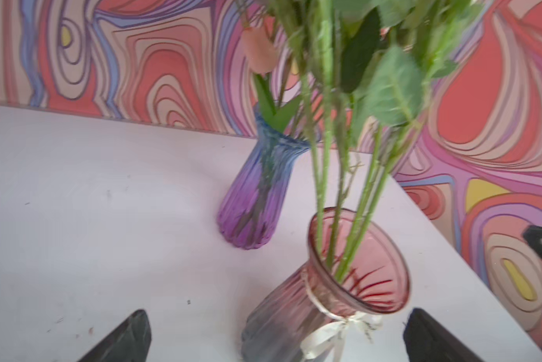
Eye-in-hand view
What is the depth value of the cream ribbon?
9.2 inches
the pink vase near column 374, row 289 less than 10 inches from the end effector fingertips
Answer yes or no.
yes
Does aligning the hand with the cream ribbon involve moving right? Answer yes or no.
yes
